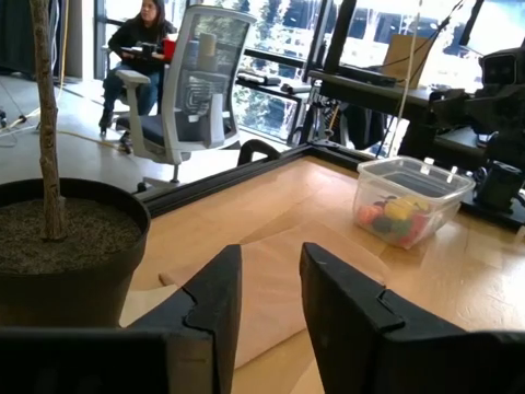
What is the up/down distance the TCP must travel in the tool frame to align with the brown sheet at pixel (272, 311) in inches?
5.6 inches down
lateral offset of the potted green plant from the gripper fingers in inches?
5.3 inches left
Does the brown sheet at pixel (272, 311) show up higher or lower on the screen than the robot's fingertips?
lower
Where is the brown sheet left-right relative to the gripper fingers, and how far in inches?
0.8 inches right
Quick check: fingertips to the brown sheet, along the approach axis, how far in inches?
6.4 inches
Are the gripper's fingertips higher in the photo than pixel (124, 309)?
yes
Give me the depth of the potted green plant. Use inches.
8.7 inches
